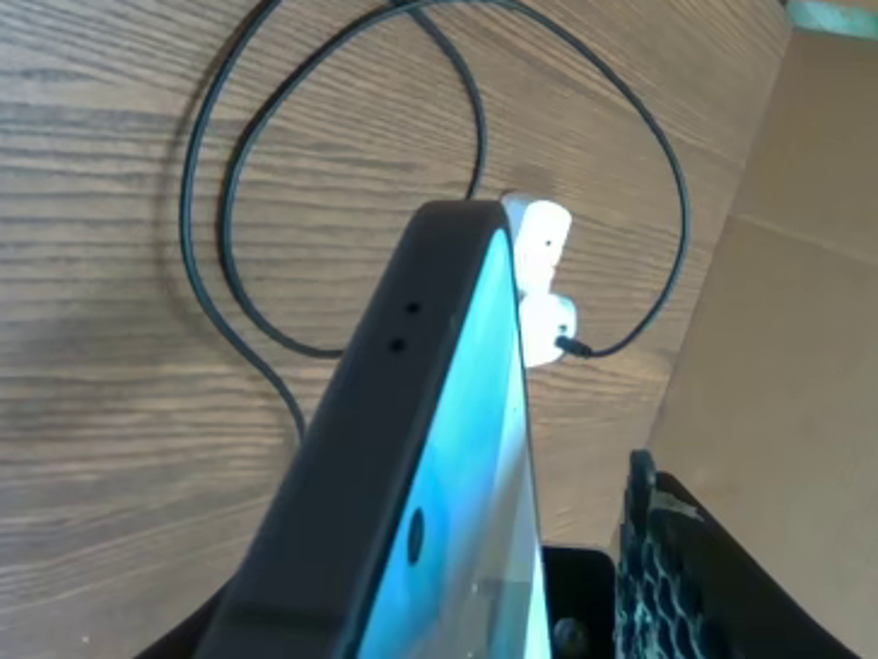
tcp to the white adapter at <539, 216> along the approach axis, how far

Around 39.5 centimeters to go.

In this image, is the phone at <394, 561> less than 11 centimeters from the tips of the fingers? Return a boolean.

True

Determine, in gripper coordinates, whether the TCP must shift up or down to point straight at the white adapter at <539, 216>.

The gripper should go down.

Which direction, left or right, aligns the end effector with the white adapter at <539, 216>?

My answer: right.

